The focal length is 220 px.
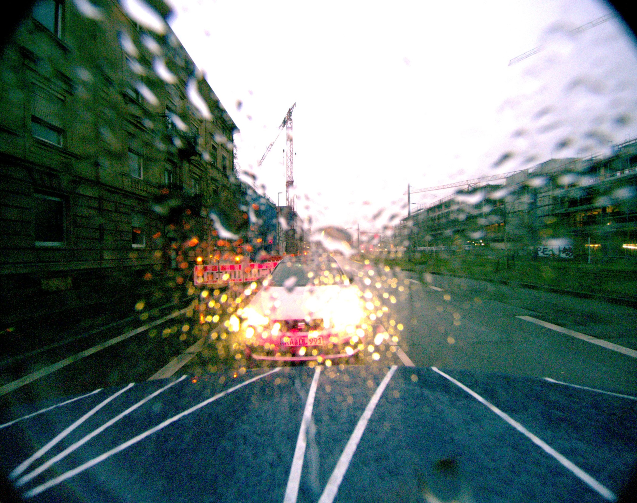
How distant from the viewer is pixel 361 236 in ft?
205

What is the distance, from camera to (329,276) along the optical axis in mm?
5838

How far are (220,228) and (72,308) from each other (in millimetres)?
15112

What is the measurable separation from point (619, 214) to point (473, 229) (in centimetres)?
3090

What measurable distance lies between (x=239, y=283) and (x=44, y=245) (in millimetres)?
6765

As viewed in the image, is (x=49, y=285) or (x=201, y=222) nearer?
(x=49, y=285)

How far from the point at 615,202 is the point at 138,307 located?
2367 inches

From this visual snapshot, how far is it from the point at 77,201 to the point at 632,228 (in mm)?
59052

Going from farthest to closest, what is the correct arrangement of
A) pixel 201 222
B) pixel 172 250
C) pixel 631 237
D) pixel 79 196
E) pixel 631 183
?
pixel 631 183
pixel 631 237
pixel 201 222
pixel 172 250
pixel 79 196

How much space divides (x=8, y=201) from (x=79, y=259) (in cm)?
266

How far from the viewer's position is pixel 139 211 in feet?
38.0

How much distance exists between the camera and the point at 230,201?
23.5m

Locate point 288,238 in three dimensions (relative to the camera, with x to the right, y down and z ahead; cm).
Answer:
(-497, -245, 3598)

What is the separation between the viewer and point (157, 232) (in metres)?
12.8

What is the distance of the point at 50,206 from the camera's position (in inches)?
319

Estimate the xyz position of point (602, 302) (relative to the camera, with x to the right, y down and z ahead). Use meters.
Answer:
(7.16, 1.24, 5.66)

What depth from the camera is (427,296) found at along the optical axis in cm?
755

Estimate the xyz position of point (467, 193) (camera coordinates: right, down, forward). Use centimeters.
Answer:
(4718, -1915, 7147)

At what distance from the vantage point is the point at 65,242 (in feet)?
27.6

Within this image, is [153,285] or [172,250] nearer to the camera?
[153,285]

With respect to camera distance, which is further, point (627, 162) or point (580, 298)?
point (627, 162)

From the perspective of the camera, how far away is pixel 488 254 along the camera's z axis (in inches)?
1785

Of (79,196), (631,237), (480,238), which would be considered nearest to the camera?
(79,196)
